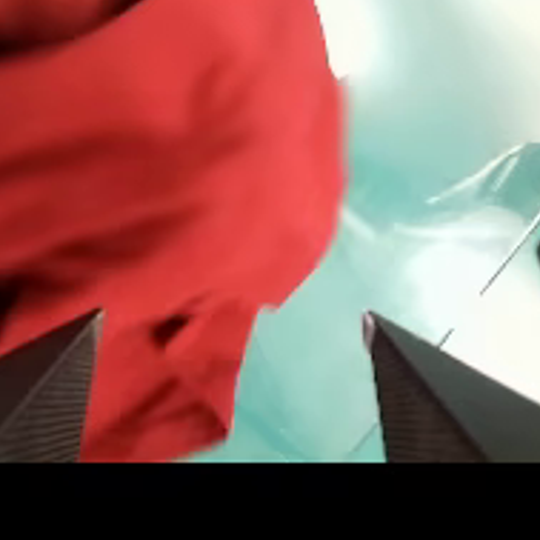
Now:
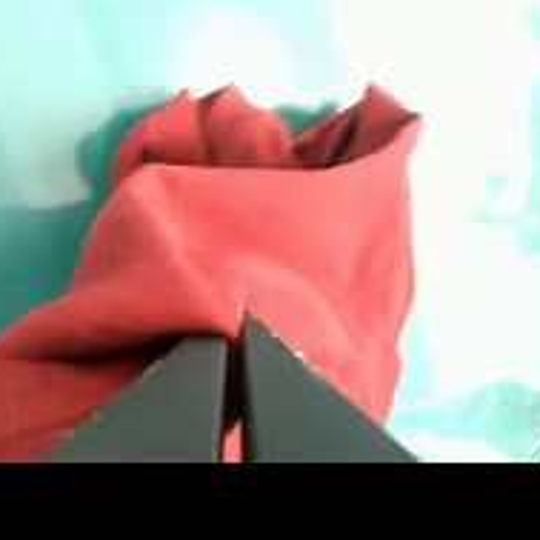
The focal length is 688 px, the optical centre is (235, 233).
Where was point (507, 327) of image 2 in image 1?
[492, 91]
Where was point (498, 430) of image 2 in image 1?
[488, 201]
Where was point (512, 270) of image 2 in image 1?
[496, 25]
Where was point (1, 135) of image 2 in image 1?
out of view
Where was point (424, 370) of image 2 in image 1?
[393, 158]
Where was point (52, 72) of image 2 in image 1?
out of view
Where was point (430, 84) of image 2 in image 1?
out of view
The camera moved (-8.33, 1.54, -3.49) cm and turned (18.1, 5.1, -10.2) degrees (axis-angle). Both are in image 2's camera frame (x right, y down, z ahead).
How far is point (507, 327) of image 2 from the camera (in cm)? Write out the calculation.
Same point in image 1: (492, 91)
Lens distortion: small
Without the rotation = (492, 91) rotated by (-18.1, -5.1, 10.2) degrees = (424, 351)
Disparity in x = 424 - 507 = -83 px
Pixels from centre = 424 - 235 = 189 px
Depth = (focal length × move right - pixels from centre × move ahead) / disparity = (688 × (-8.33) - 189 × (-3.49)) / (-83) = (-5731.04 - (-659.61)) / (-83) = -5071.43 / (-83) = 61.1 cm
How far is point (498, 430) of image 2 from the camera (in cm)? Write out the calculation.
Same point in image 1: (488, 201)
Lens distortion: small
Without the rotation = (488, 201) rotated by (-18.1, -5.1, 10.2) degrees = (412, 461)
Disparity in x = 412 - 498 = -86 px
Pixels from centre = 412 - 235 = 177 px
Depth = (focal length × move right - pixels from centre × move ahead) / disparity = (688 × (-8.33) - 177 × (-3.49)) / (-86) = (-5731.04 - (-617.73)) / (-86) = -5113.31 / (-86) = 59.5 cm
